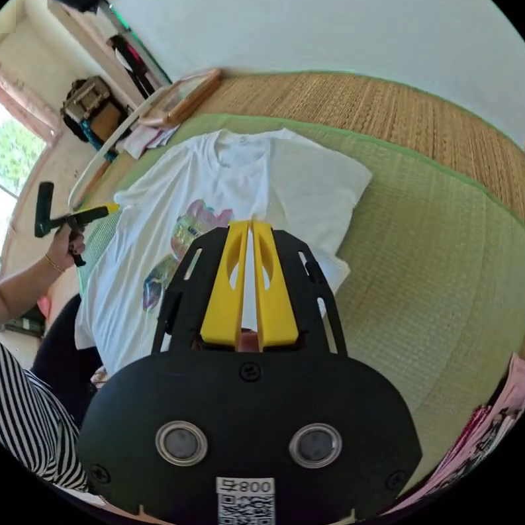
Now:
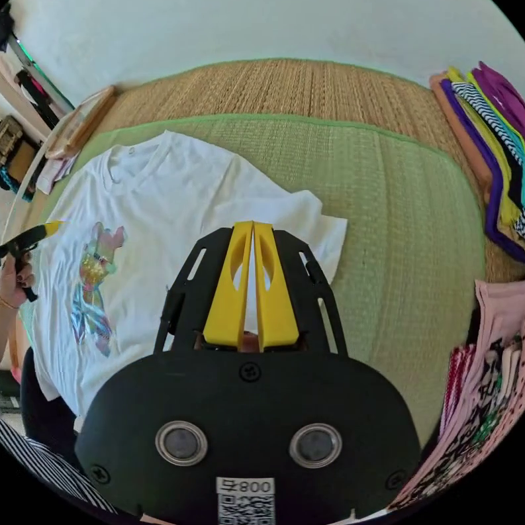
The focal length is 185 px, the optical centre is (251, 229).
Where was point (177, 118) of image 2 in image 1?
[299, 120]
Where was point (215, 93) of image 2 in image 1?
[340, 104]
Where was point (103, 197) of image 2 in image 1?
[208, 177]
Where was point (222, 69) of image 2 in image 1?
[343, 80]
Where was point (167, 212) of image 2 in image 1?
[287, 216]
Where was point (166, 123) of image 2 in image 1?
[286, 122]
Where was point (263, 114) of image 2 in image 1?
[391, 144]
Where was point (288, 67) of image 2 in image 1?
[411, 97]
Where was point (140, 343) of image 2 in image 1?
hidden
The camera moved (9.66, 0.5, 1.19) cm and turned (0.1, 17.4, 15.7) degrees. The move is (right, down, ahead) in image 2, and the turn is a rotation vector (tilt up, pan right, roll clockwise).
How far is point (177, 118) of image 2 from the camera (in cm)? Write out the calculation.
Match in image 1: (299, 120)
Lens distortion: too large to triangulate
Depth ≈ 36.9 cm
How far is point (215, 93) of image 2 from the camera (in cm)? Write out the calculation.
Match in image 1: (340, 104)
Lens distortion: too large to triangulate
Depth ≈ 37.1 cm
